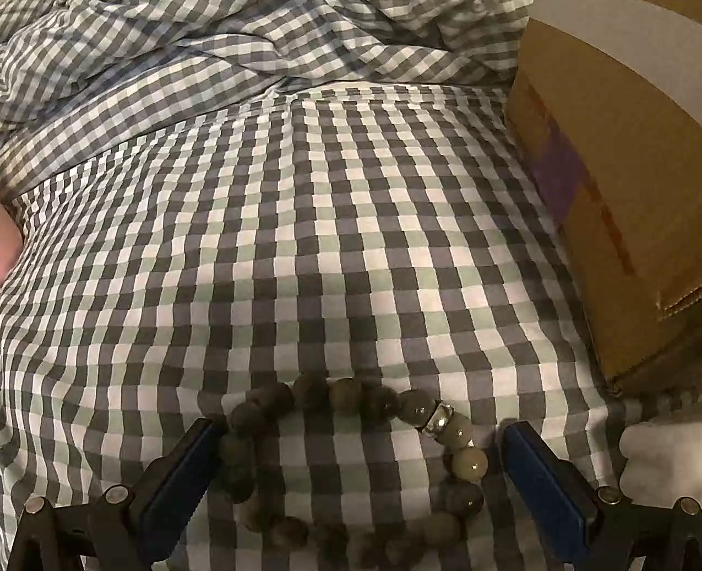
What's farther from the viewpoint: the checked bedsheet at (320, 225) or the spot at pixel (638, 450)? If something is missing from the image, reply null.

The checked bedsheet at (320, 225).

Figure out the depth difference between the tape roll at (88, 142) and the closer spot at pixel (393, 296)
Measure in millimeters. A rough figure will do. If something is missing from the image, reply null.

null

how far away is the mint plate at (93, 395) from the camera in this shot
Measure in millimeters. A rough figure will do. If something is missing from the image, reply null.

null

